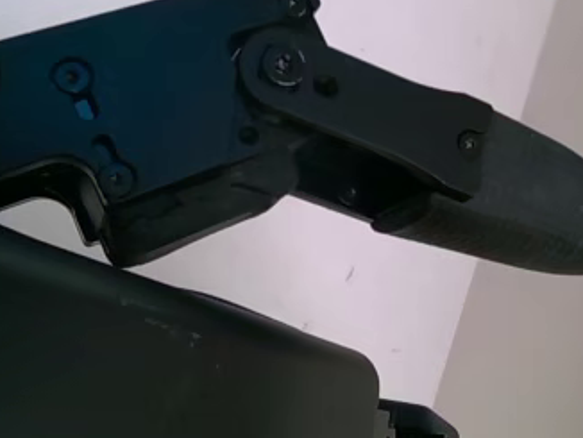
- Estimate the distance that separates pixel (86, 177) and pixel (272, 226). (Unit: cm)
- ~27.3 centimeters
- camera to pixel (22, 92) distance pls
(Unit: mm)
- ~74 millimeters
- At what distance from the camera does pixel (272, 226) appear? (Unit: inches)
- ~13.7 inches
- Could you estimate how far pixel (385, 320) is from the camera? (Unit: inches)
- ~17.8 inches
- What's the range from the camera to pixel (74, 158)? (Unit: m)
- ~0.075 meters
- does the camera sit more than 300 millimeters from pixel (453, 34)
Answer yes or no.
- yes
